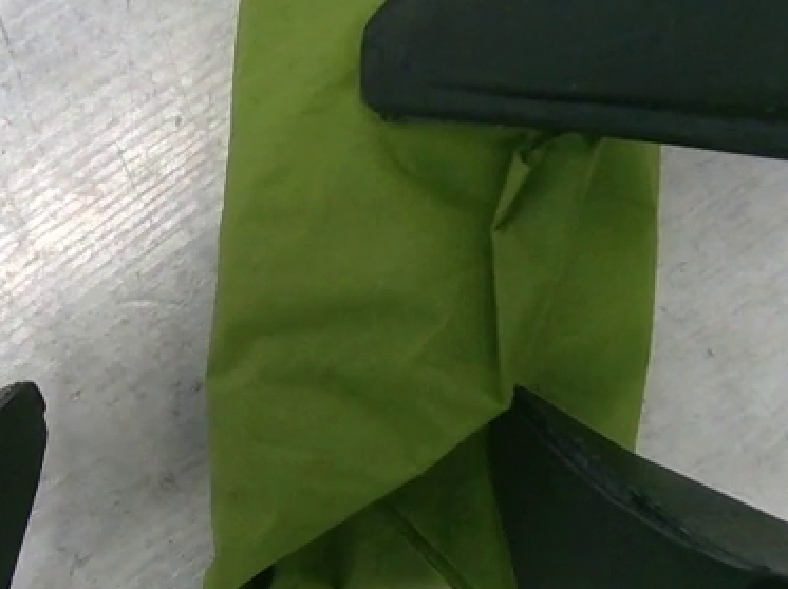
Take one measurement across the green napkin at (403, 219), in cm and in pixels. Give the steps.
True span ≈ 7.7 cm
Opposite edges: (224, 210), (653, 232)
Apparent span = √((653 − 224)² + (232 − 210)²) = 430 px
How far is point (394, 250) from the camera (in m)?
0.13
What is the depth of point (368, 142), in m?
0.13
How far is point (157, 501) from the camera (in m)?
0.17
